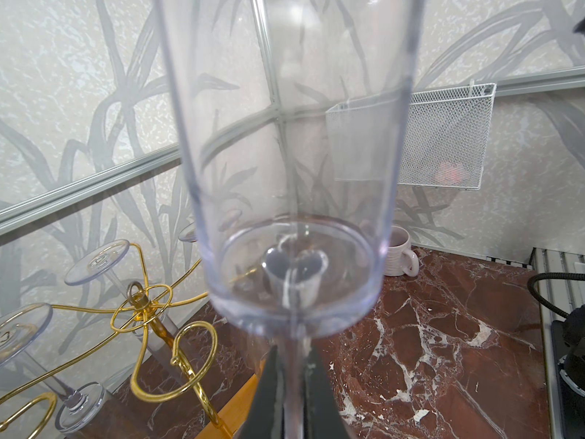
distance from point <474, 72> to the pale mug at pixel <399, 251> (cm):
39.5
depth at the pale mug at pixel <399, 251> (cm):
59.0
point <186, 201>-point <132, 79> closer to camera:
point <132, 79>
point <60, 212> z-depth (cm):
47.3
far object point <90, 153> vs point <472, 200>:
point <472, 200>
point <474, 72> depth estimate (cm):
51.5
